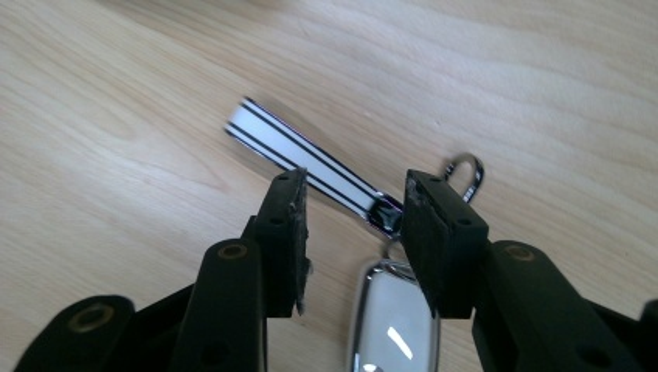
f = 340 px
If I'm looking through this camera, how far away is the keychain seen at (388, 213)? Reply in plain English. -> The camera is 15.1 cm from the keychain seen at (388, 213).
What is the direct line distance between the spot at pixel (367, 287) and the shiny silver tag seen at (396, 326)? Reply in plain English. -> About 2.1 cm apart.
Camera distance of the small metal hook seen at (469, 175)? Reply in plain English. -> It's about 15.8 cm away.
